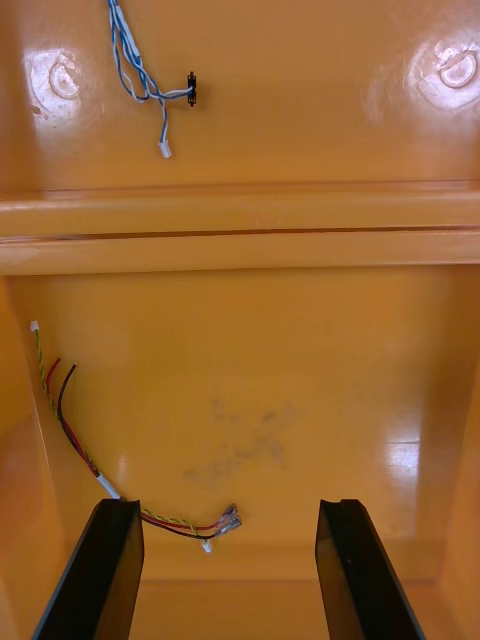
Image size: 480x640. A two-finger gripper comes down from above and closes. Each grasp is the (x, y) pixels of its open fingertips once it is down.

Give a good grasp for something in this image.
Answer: [[177, 43], [190, 139]]

